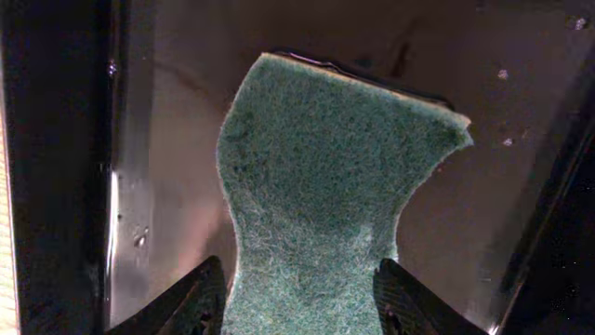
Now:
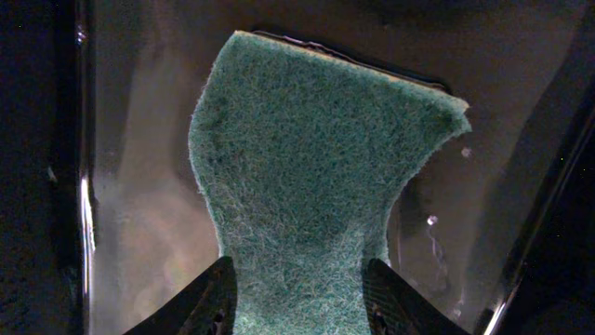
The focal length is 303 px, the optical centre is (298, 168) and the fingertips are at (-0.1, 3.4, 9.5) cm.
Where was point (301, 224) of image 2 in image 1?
[318, 227]
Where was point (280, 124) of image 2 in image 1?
[301, 136]
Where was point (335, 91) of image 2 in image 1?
[351, 108]
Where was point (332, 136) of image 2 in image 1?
[348, 148]
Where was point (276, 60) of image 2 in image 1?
[299, 80]
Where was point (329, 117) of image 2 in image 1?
[345, 131]
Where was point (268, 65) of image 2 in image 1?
[292, 84]
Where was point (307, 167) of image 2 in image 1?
[324, 176]
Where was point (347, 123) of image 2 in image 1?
[361, 136]
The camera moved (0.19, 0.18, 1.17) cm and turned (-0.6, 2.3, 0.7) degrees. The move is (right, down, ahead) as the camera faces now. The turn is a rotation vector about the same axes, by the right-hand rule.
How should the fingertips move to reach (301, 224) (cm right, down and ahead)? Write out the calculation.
In image 1: (318, 227)
Lens distortion: small
With the camera's turn undone = (318, 227) rotated by (0.6, -2.3, -0.7) degrees = (306, 223)
Disparity in x = 306 - 301 = 5 px, too small to triangulate
Depth ≈ 11.1 cm
Right of the camera = (x - centre x) × depth / focal length = (301 - 298) × 11.1 / 303 = 0.1 cm
Down from the camera = (y - centre y) × depth / focal length = (224 - 168) × 11.1 / 303 = 2.1 cm
From the fingertips = (right, down, depth) - fingertips = (0.1, 2.1, 11.1) - (-0.1, 3.4, 9.5) = (0.2, -1.3, 1.6) cm
Between the fingers? no
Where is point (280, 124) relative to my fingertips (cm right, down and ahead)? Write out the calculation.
In image 1: (301, 136)
Lens distortion: small
With the camera's turn undone = (301, 136) rotated by (0.6, -2.3, -0.7) degrees = (288, 133)
Disparity in y = 133 - 124 = 9 px, too small to triangulate
Depth ≈ 9.9 cm
Right of the camera = (x - centre x) × depth / focal length = (280 - 298) × 9.9 / 303 = -0.6 cm
Down from the camera = (y - centre y) × depth / focal length = (124 - 168) × 9.9 / 303 = -1.4 cm
From the fingertips = (right, down, depth) - fingertips = (-0.6, -1.4, 9.9) - (-0.1, 3.4, 9.5) = (-0.5, -4.8, 0.4) cm
Between the fingers? no
